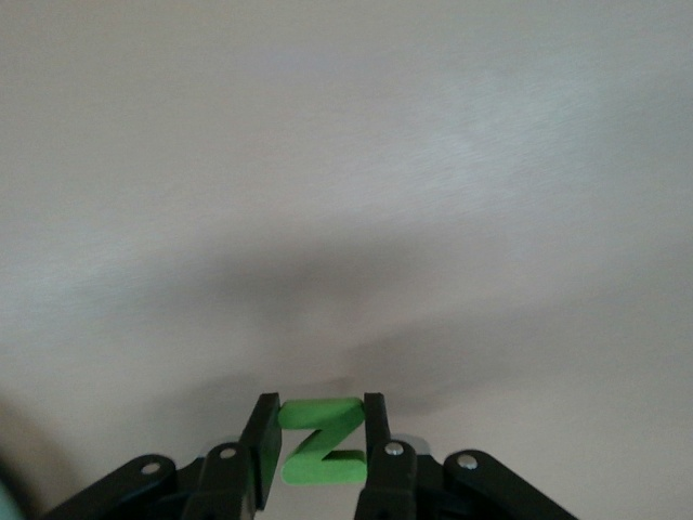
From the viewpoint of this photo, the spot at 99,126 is 19cm away.
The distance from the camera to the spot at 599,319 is 18cm.
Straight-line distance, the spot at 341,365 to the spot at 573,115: 15cm.
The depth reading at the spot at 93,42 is 19cm.
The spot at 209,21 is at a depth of 18cm.
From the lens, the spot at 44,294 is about 20cm away.
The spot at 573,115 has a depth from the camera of 17cm.
